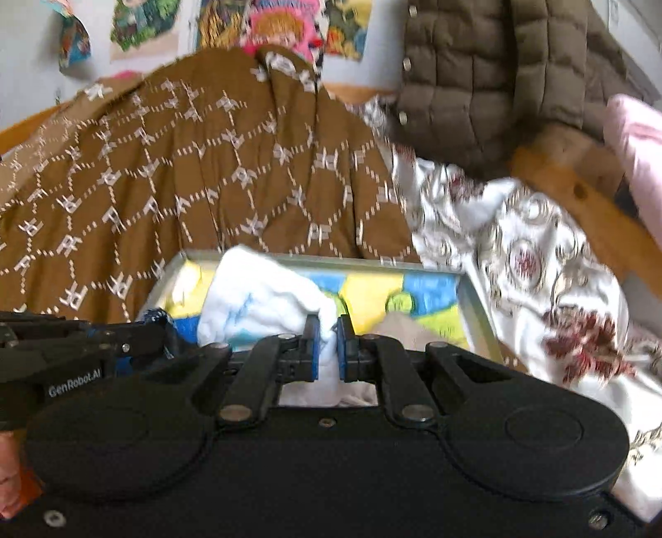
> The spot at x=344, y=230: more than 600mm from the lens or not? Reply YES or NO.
NO
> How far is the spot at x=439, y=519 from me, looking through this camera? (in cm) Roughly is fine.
3cm
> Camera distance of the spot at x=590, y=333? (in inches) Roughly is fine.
11in
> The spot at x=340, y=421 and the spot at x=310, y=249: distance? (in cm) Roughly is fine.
32cm
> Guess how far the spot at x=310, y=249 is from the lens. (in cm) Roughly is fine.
38cm
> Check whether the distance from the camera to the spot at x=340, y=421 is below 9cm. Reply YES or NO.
YES
